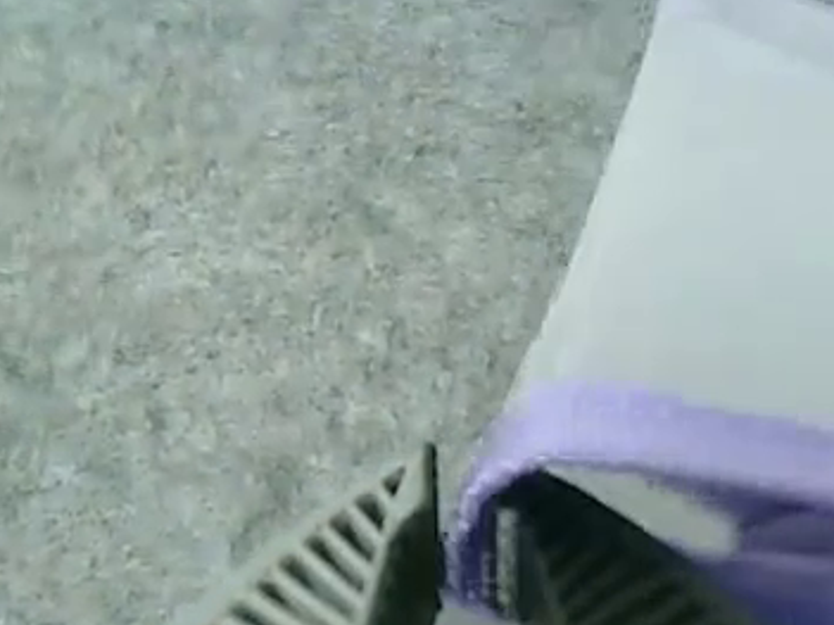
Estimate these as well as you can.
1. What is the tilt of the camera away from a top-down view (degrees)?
31
